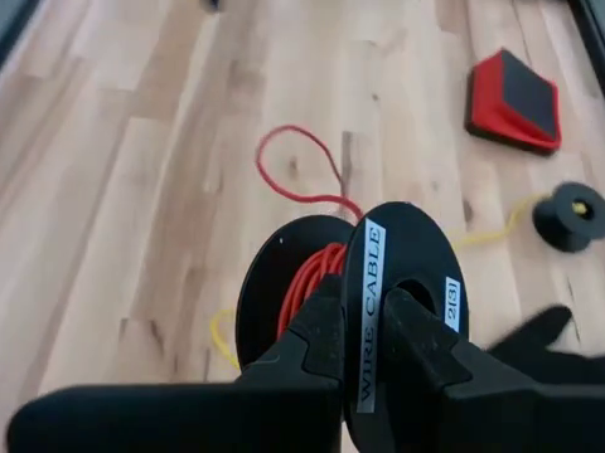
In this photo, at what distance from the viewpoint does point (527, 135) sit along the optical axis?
1.498ft

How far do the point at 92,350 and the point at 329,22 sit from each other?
0.468m

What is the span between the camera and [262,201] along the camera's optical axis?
15.77 inches

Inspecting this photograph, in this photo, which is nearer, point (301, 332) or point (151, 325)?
point (301, 332)

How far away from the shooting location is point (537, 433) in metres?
0.037

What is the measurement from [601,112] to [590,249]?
0.726ft

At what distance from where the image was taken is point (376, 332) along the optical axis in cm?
9.2

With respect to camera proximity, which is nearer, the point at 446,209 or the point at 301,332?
the point at 301,332

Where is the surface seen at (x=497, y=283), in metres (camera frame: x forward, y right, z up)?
(0.386, 0.189, -0.056)

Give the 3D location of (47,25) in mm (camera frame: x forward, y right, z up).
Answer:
(475, -290, 229)

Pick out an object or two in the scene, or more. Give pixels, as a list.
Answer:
- red-wound reel (310, 279)

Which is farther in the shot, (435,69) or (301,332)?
(435,69)

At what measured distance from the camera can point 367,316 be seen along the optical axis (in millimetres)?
93

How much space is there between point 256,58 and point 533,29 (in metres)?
0.417

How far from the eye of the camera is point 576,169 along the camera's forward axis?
0.467 meters

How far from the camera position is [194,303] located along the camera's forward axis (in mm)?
348

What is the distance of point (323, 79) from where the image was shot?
48.5 centimetres

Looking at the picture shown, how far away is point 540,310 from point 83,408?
0.428 m
